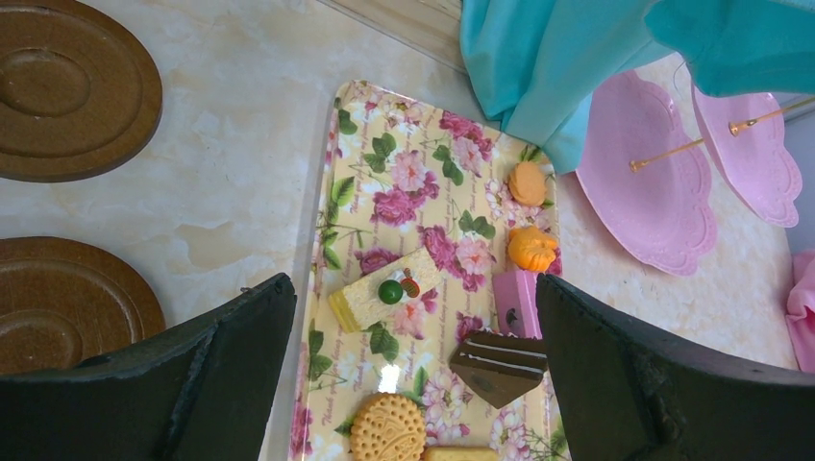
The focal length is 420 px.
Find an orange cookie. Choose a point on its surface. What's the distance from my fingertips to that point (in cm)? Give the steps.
Where the fingertips would meet: at (414, 284), depth ≈ 14.9 cm
Orange cookie: at (388, 436), depth ≈ 24.7 cm
Ahead = object depth - fingertip depth = 24.7 - 14.9 = 9.8 cm
Right of the fingertips ≈ -1.5 cm
Down from the fingertips ≈ 10.4 cm
Straight-line distance = √(ahead² + right² + down²) = √(9.8² + (-1.5)² + 10.4²) = 14.4 cm
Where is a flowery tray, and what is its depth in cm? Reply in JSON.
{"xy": [414, 192], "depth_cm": 31.9}
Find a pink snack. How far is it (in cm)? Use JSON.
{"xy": [513, 283], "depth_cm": 31.1}
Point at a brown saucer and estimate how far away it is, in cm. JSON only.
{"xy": [80, 82], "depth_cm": 22.8}
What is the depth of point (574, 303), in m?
0.114
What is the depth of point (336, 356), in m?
0.257
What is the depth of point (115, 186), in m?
0.228
